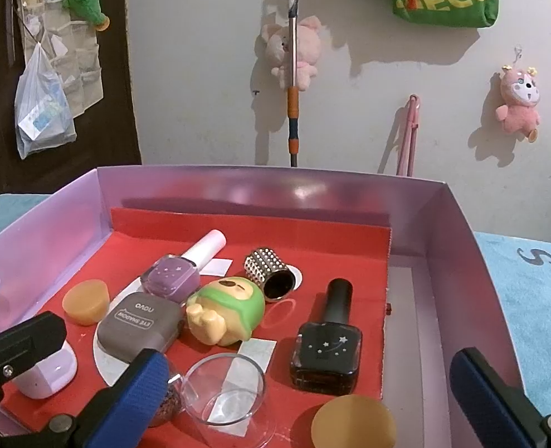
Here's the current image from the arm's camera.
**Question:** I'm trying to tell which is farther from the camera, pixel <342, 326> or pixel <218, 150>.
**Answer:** Pixel <218, 150>

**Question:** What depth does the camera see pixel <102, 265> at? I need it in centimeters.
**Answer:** 27.3cm

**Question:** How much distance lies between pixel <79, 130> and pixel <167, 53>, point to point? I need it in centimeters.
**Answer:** 43.1cm

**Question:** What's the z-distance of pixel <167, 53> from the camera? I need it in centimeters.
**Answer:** 114.0cm

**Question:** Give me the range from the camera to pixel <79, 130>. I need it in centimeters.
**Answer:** 100.4cm

